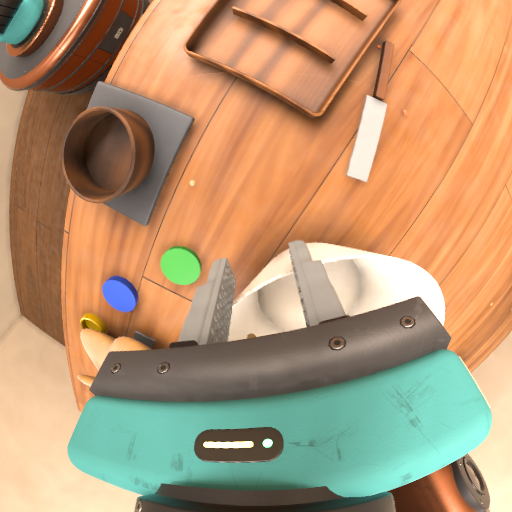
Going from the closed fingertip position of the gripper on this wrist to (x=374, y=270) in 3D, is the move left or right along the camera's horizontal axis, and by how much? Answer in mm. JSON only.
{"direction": "right", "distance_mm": 136}

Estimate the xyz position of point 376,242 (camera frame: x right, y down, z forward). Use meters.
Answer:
(0.158, -0.018, 0.280)

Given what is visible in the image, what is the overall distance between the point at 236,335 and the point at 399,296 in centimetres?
19.5

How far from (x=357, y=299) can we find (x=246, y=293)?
0.735 ft

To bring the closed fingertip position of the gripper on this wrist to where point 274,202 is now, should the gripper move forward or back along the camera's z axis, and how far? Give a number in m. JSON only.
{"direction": "forward", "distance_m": 0.107}

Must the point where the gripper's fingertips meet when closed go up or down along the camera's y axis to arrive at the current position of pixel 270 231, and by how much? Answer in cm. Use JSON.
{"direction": "up", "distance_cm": 3.3}

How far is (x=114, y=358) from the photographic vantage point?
6.9 cm

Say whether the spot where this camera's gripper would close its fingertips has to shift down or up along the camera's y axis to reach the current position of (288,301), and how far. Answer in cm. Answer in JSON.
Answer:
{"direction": "down", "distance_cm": 5.8}

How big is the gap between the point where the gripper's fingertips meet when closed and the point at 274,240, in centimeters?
13.2

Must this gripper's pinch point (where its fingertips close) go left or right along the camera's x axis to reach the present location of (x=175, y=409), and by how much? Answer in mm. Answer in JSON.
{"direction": "left", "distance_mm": 23}

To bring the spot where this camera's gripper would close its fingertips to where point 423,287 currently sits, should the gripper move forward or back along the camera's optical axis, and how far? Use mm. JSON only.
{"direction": "forward", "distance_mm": 27}

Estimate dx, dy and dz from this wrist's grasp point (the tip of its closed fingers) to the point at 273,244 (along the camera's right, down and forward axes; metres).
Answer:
(0.018, -0.018, 0.131)

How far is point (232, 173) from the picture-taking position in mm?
244

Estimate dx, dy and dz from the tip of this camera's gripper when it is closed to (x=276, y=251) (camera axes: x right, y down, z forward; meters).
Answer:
(0.022, -0.010, 0.135)

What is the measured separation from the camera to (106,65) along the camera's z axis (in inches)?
21.90

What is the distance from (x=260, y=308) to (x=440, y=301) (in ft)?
0.75

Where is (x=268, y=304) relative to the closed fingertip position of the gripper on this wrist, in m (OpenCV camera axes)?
(0.014, 0.062, 0.167)

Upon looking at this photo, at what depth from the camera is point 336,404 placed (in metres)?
0.04

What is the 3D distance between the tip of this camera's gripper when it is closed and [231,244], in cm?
13.6

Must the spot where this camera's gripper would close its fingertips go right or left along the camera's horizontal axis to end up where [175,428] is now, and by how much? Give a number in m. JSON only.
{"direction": "left", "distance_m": 0.022}
